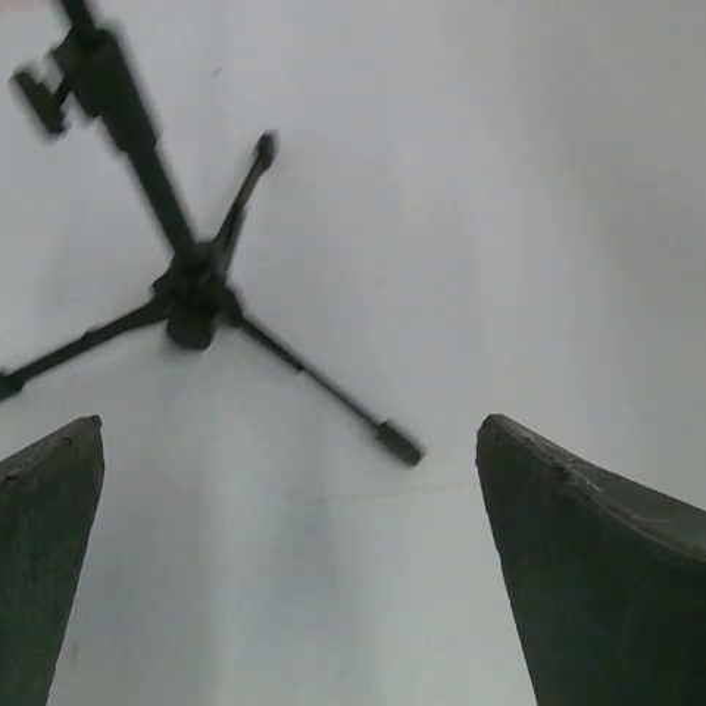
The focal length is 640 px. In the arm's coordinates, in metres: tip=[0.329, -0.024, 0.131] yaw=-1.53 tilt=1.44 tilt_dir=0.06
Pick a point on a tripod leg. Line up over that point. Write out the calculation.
Tripod leg: pixel (0, 383)
Spot straight below the gripper: (338, 566)
Error right in the image ~ -0.161 m
Error up in the image ~ 0.091 m
Image right, in the arm's axes = (cos(yaw), sin(yaw)) = (cos(-1.53), sin(-1.53)) = (0.041, -0.999)
Image up, in the arm's axes = (-sin(yaw), cos(yaw)) = (0.999, 0.041)
Move = error right * image right + error up * image up = -0.161 * (0.041, -0.999) + 0.091 * (0.999, 0.041) = (0.084, 0.165) m
Target = tip + move = (0.329, -0.024) + (0.084, 0.165) = (0.413, 0.141) m
Distance to move = sqrt(0.084**2 + 0.165**2) = 0.185 m
Lined up to begin with (within 0.02 m)? 0.185 >= 0.02, so no
